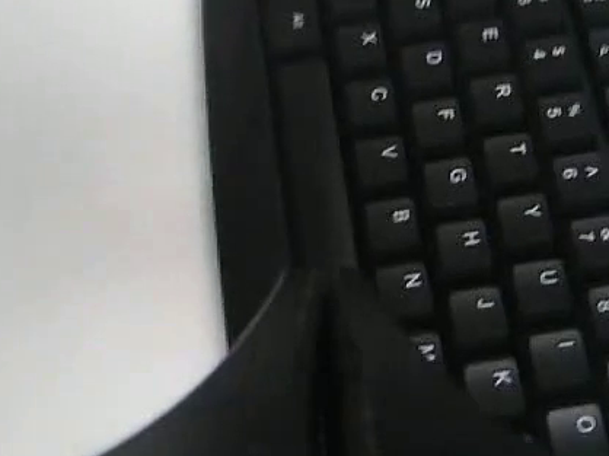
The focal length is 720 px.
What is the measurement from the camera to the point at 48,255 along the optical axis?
0.220 meters

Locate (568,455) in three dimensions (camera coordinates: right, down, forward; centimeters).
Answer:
(6.8, 5.8, 19.2)

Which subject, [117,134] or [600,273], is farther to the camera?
[117,134]

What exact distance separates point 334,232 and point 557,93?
0.264ft

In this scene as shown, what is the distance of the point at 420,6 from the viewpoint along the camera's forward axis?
0.721ft

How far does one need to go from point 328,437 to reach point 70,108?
0.161m

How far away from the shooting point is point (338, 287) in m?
0.108

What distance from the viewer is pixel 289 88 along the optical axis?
21.6cm

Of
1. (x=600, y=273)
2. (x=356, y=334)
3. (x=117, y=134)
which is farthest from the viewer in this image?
(x=117, y=134)

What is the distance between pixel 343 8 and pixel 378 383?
0.536 feet

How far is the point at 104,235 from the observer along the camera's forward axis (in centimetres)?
22.1

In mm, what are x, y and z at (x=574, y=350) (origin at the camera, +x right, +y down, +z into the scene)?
(72, 32, 197)

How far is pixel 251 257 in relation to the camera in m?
0.208

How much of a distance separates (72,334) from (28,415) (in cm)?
2.4

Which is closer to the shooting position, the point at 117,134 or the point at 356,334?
the point at 356,334

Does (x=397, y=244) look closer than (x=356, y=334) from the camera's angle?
No

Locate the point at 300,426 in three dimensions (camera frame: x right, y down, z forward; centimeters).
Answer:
(0.0, 1.9, 7.1)

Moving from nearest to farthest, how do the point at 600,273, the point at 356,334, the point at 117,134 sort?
the point at 356,334 → the point at 600,273 → the point at 117,134

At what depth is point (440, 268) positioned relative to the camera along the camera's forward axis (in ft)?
0.666

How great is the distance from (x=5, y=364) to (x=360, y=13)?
148 mm

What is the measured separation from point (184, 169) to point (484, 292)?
0.098 m

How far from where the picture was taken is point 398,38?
21.9cm

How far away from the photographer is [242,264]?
0.209m
